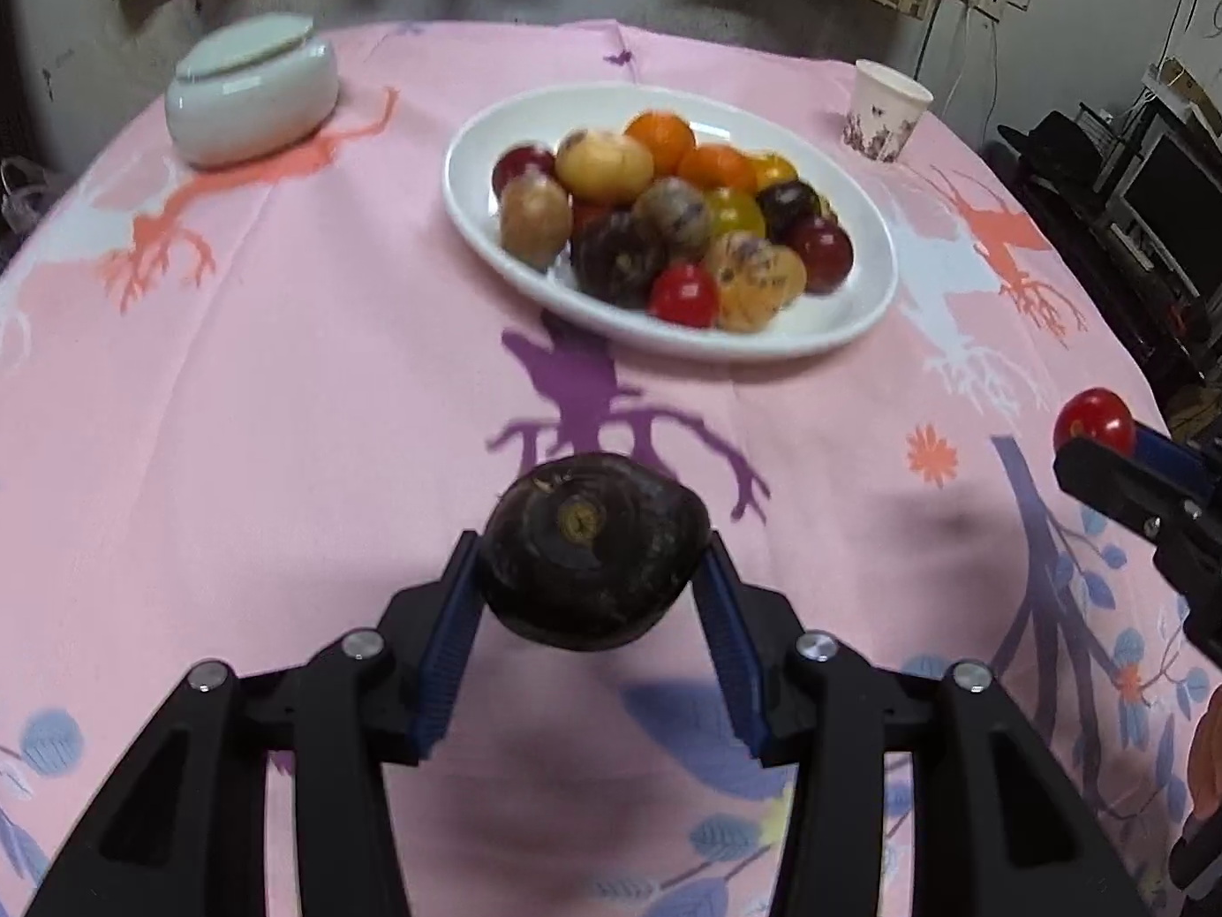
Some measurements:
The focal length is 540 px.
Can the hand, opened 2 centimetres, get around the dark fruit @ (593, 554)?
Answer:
no
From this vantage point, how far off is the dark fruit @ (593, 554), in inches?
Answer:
4.1 inches
